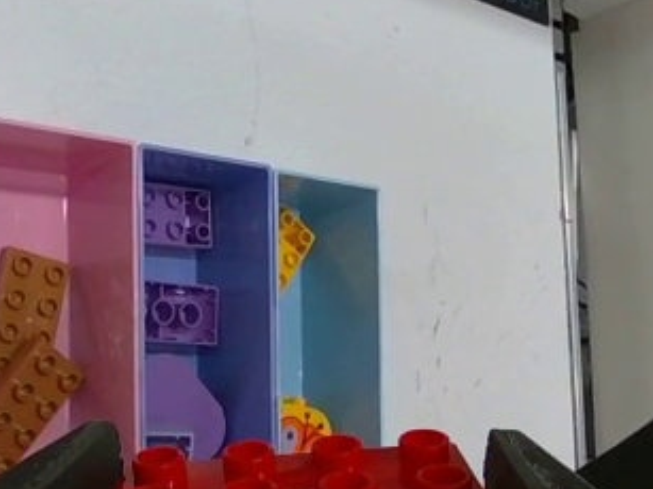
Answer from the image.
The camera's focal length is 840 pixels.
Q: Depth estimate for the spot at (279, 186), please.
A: 45.0cm.
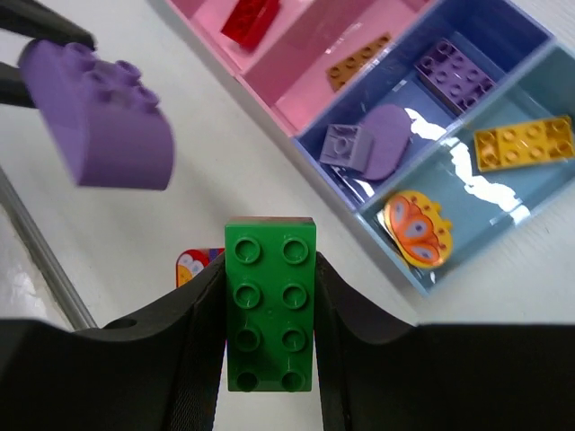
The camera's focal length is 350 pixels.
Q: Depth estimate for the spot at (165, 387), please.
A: 6.5cm.
